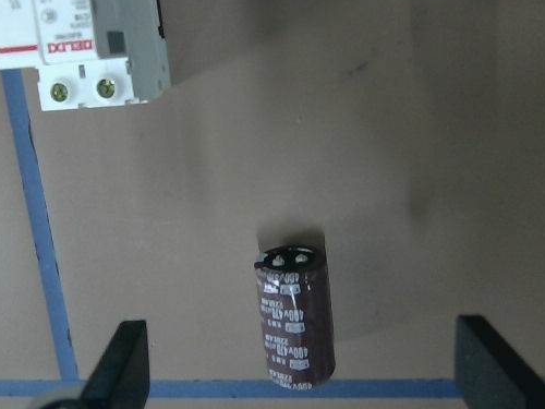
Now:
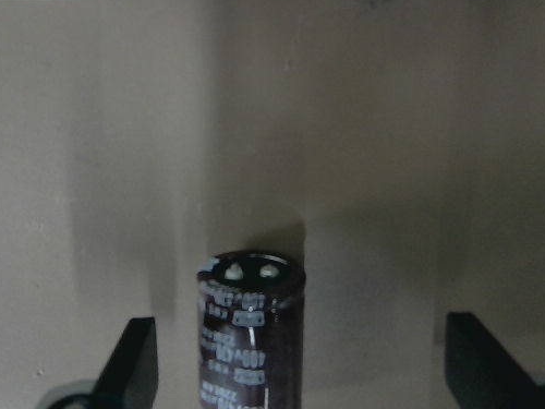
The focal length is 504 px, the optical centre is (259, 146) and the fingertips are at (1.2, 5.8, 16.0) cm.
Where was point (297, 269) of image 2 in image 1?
[319, 255]
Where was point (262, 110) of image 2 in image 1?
[285, 151]
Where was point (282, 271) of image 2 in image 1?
[310, 257]
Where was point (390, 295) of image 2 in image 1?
[388, 268]
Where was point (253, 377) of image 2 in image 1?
[297, 327]
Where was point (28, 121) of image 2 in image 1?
[132, 173]
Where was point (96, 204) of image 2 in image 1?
[181, 224]
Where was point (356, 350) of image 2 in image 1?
[370, 309]
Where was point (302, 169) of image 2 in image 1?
[316, 188]
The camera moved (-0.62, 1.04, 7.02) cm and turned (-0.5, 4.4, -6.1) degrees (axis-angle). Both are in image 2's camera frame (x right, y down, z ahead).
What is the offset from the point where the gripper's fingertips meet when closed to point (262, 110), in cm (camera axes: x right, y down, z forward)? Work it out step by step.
Match in image 1: (285, 151)
Lens distortion: small
Without the rotation = (285, 151) rotated by (0.5, -4.4, 6.1) degrees = (246, 147)
Parallax in y = 147 - 110 = 37 px
Pixels from centre = 147 - 146 = 1 px
Depth = (focal length * move down - pixels from centre * move ahead) / parallax = (504 * 1.04 - 1 * 7.02) / 37 = (524.16 - 7.02) / 37 = 517.14 / 37 = 14.0 cm
Right of the camera = (x - centre x) * depth / focal length = (262 - 259) * 14.0 / 504 = 0.1 cm
Down from the camera = (y - centre y) * depth / focal length = (110 - 146) * 14.0 / 504 = -1.0 cm
From the fingertips = (right, down, depth) - fingertips = (0.1, -1.0, 14.0) - (1.2, 5.8, 16.0) = (-1.1, -6.8, -2.0) cm
Between the fingers? no
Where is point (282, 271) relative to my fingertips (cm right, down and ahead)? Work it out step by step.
Match in image 1: (310, 257)
Lens distortion: small
Without the rotation = (310, 257) rotated by (0.5, -4.4, 6.1) degrees = (259, 255)
Parallax in x = 259 - 282 = -23 px
Pixels from centre = 259 - 259 = 0 px
Depth = (focal length * move right - pixels from centre * move ahead) / parallax = (504 * (-0.62) - 0 * 7.02) / (-23) = (-312.48 - 0) / (-23) = -312.48 / (-23) = 13.6 cm
Right of the camera = (x - centre x) * depth / focal length = (282 - 259) * 13.6 / 504 = 0.6 cm
Down from the camera = (y - centre y) * depth / focal length = (271 - 146) * 13.6 / 504 = 3.4 cm
From the fingertips = (right, down, depth) - fingertips = (0.6, 3.4, 13.6) - (1.2, 5.8, 16.0) = (-0.6, -2.4, -2.4) cm
Between the fingers? no
